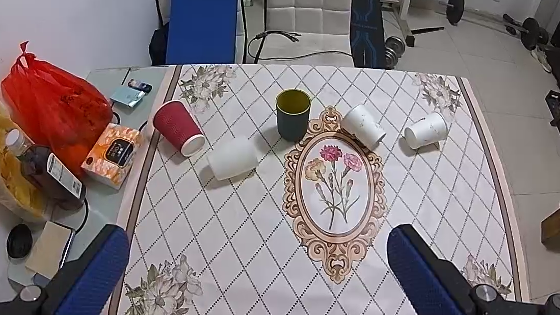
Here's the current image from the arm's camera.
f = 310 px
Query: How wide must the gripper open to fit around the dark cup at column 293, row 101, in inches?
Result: Around 2.5 inches, I'd say.
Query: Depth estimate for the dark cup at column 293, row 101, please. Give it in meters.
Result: Estimated at 0.645 meters.
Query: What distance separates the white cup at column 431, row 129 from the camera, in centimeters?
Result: 61.4 centimeters, roughly.
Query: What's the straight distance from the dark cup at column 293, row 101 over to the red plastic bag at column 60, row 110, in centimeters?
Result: approx 51.8 centimeters
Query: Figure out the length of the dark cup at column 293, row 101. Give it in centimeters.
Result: It's 11.4 centimeters long.
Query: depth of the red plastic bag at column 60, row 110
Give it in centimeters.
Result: 60.0 centimeters, roughly.
